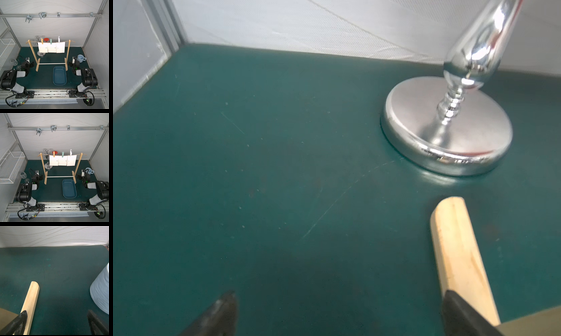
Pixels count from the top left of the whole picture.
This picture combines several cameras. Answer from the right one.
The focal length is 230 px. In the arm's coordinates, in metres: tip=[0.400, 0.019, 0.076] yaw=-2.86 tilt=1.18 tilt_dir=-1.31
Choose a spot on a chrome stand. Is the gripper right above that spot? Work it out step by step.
Chrome stand: pixel (446, 133)
Spot straight below the gripper: (333, 334)
Error right in the picture ≈ 0.118 m
Error up in the picture ≈ 0.166 m
Picture right, in the arm's axes = (cos(yaw), sin(yaw)) = (cos(-2.86), sin(-2.86)) = (-0.961, -0.278)
Picture up, in the arm's axes = (-sin(yaw), cos(yaw)) = (0.278, -0.961)
Move = error right × picture right + error up × picture up = 0.118 × (-0.961, -0.278) + 0.166 × (0.278, -0.961) = (-0.067, -0.192) m
New position = tip + move = (0.400, 0.019) + (-0.067, -0.192) = (0.333, -0.173) m
Distance to move = √((-0.067)² + (-0.192)²) = 0.203 m
Lined up (within 0.02 m)? 0.203 ≥ 0.02, so no
